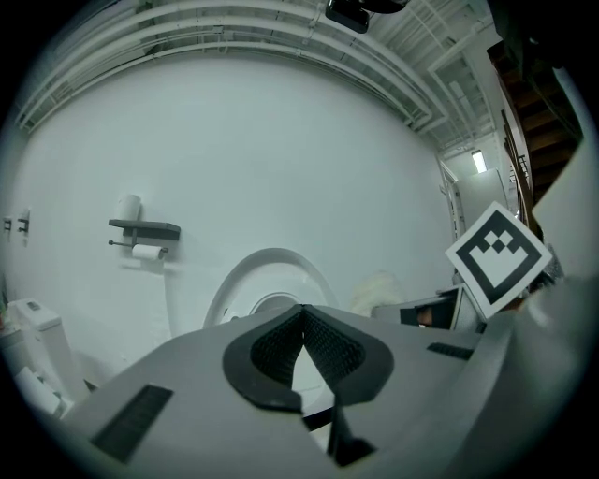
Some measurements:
**Question:** Find the depth of point x=236, y=217. I need it in meters. Format: JSON
**Answer:** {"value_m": 0.507}

**Question:** Hey, which is nearer the camera, point x=189, y=317 or point x=338, y=170? Format: JSON
**Answer:** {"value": "point x=189, y=317"}

**Question:** Point x=266, y=146 is how far from the camera? I need it in meters. Format: JSON
**Answer:** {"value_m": 0.580}

**Question:** Point x=294, y=244 vs point x=358, y=175: is the first one nearer the camera? Format: JSON
**Answer:** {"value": true}

**Question:** distance camera point x=322, y=339
I need it in meters. Format: JSON
**Answer:** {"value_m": 0.080}

**Question:** If you stretched a string from point x=189, y=317 straight to point x=358, y=175, how long would it be? I need it in meters. Format: JSON
**Answer:** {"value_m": 1.067}

